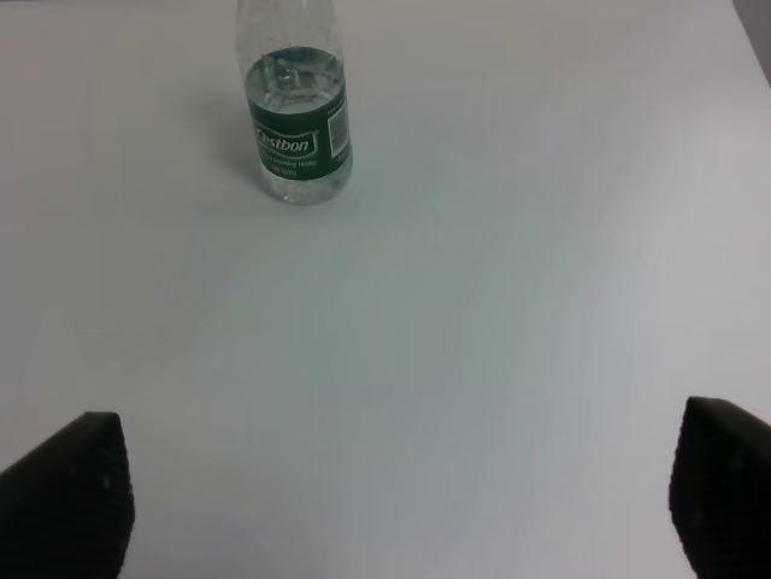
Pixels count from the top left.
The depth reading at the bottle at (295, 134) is 420 mm.
